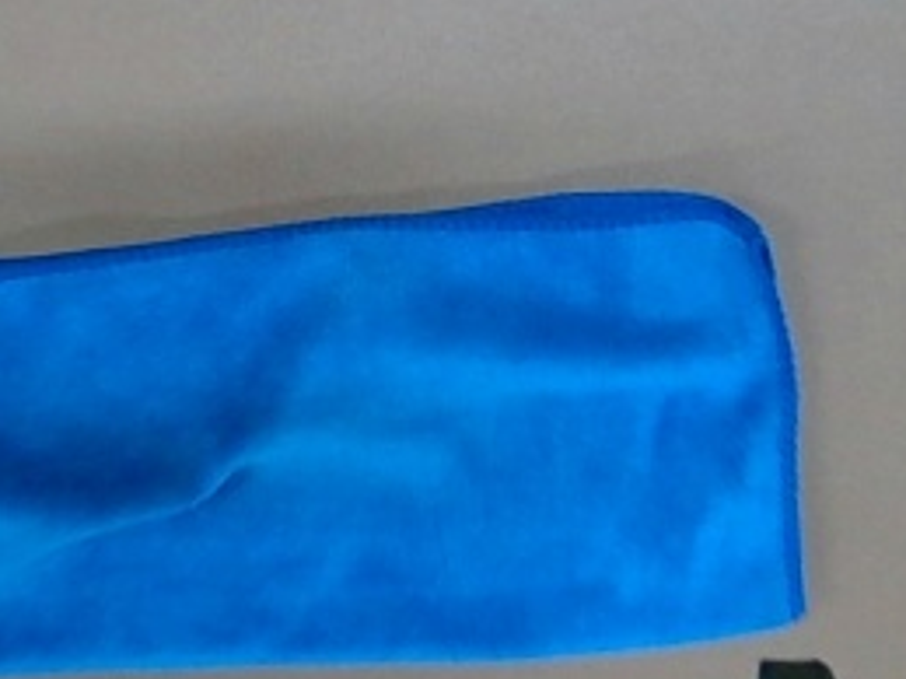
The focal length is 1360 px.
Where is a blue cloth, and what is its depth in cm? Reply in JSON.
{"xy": [498, 428], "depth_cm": 41.2}
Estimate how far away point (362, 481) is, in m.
0.41
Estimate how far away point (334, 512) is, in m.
0.42
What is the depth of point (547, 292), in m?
0.41
